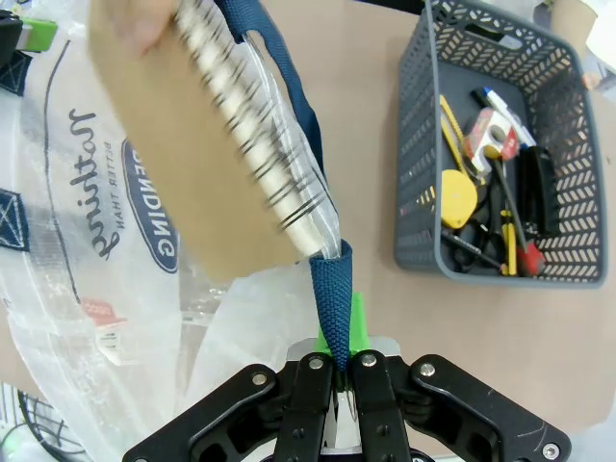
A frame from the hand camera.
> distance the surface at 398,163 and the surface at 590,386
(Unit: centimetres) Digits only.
45.3
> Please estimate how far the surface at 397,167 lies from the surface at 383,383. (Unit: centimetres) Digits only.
30.6
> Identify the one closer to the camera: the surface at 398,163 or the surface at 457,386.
surface at 457,386
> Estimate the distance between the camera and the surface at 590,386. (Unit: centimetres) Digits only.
38.0
